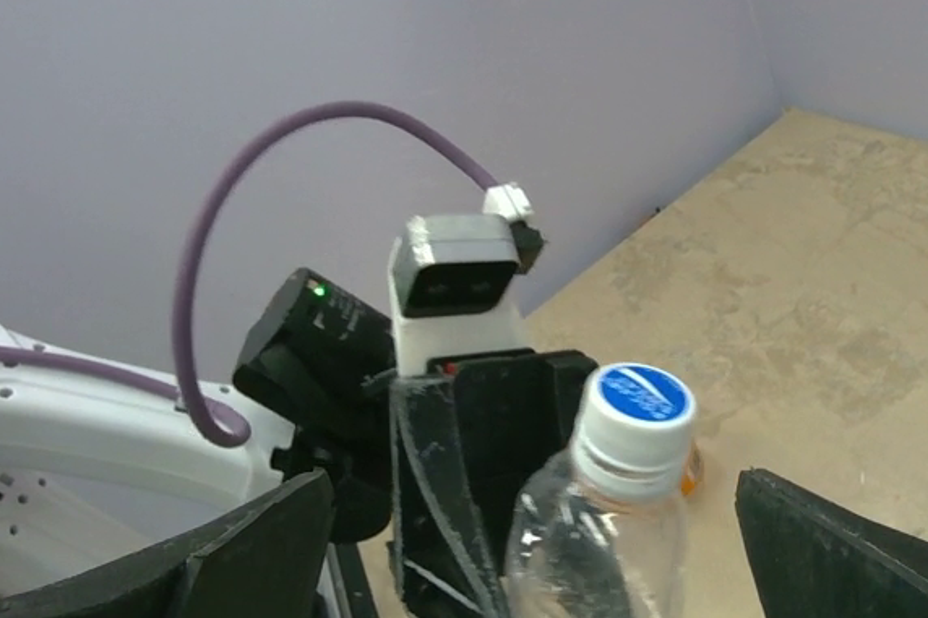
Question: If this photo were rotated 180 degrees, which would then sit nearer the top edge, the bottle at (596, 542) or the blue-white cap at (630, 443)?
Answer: The bottle.

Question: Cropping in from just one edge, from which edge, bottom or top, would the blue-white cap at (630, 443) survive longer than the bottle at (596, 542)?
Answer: Bottom.

